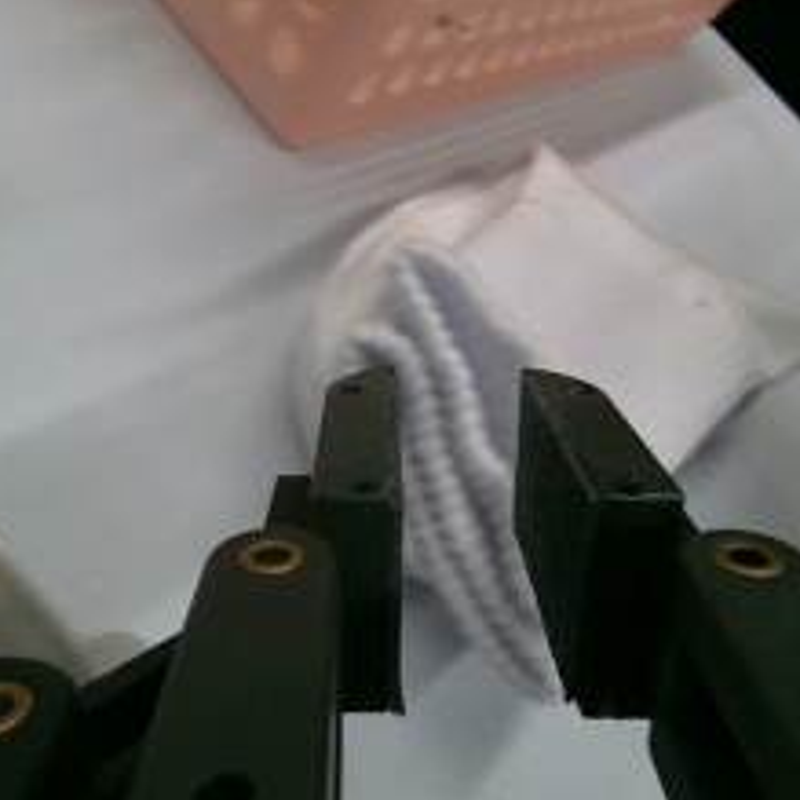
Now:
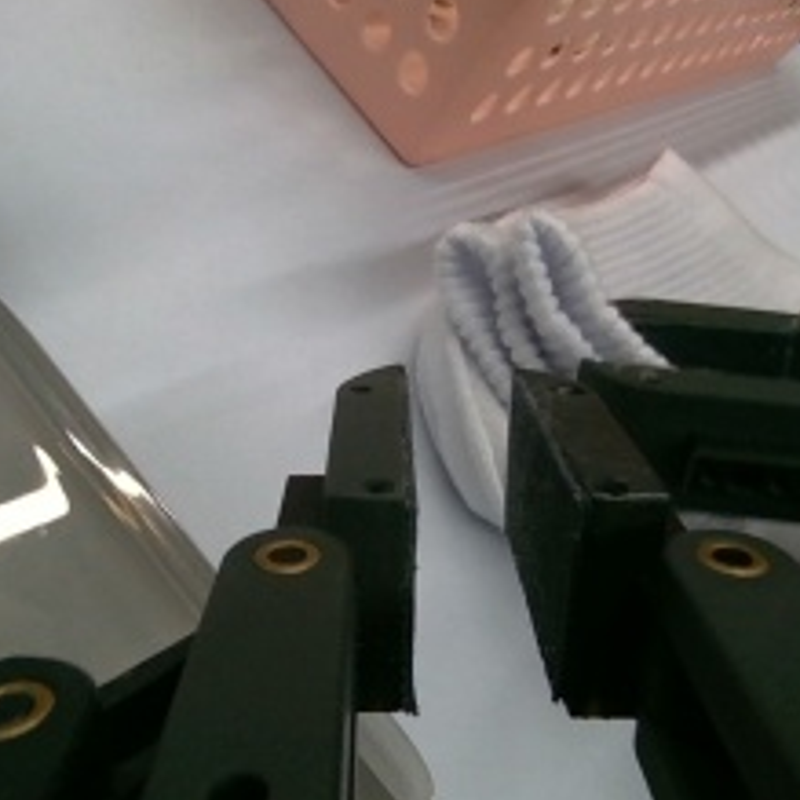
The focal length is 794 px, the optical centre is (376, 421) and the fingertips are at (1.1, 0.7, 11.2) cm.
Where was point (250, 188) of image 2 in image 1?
[106, 172]
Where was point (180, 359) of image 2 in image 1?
[18, 368]
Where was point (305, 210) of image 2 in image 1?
[169, 197]
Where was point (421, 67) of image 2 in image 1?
[294, 44]
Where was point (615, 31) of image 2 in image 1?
[504, 8]
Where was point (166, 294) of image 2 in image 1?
[2, 293]
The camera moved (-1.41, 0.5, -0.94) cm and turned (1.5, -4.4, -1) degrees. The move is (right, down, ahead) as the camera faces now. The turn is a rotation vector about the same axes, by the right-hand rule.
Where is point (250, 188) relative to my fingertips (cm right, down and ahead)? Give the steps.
Match in image 1: (106, 172)
Lens distortion: small
With the camera's turn undone = (106, 172) rotated by (-1.5, 4.4, 1) degrees = (178, 196)
Disparity in x = 178 − 250 = -72 px
Pixels from centre = 178 − 376 = -198 px
Depth = (focal length × move right − pixels from centre × move ahead) / disparity = (794 × (-1.41) − (-198) × (-0.94)) / (-72) = (-1119.54 − 186.12) / (-72) = -1305.66 / (-72) = 18.1 cm
Right of the camera = (x − centre x) × depth / focal length = (250 − 376) × 18.1 / 794 = -2.9 cm
Down from the camera = (y − centre y) × depth / focal length = (188 − 421) × 18.1 / 794 = -5.3 cm
From the fingertips = (right, down, depth) − fingertips = (-2.9, -5.3, 18.1) − (1.1, 0.7, 11.2) = (-4.0, -6.0, 6.9) cm
If I closed now, would that point be between the fingertips? no
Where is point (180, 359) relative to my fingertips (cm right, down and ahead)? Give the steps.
Match in image 1: (18, 368)
Lens distortion: small
With the camera's turn undone = (18, 368) rotated by (-1.5, 4.4, 1) degrees = (90, 385)
Disparity in x = 90 − 180 = -90 px
Pixels from centre = 90 − 376 = -286 px
Depth = (focal length × move right − pixels from centre × move ahead) / disparity = (794 × (-1.41) − (-286) × (-0.94)) / (-90) = (-1119.54 − 268.84) / (-90) = -1388.38 / (-90) = 15.4 cm
Right of the camera = (x − centre x) × depth / focal length = (180 − 376) × 15.4 / 794 = -3.8 cm
Down from the camera = (y − centre y) × depth / focal length = (359 − 421) × 15.4 / 794 = -1.2 cm
From the fingertips = (right, down, depth) − fingertips = (-3.8, -1.2, 15.4) − (1.1, 0.7, 11.2) = (-4.9, -1.9, 4.2) cm
If I closed now, would that point be between the fingertips? no
